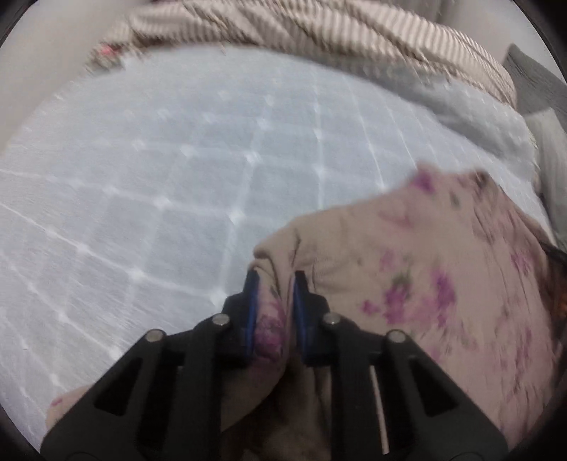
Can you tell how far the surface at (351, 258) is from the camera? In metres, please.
0.147 m
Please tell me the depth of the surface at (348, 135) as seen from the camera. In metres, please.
0.262 m
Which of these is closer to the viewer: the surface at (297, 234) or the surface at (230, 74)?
the surface at (297, 234)
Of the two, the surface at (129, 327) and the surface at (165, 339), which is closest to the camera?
the surface at (165, 339)
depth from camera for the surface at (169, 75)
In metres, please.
0.346 m
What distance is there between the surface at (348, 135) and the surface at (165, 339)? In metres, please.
0.289 m
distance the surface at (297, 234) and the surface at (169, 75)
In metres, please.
0.448 m
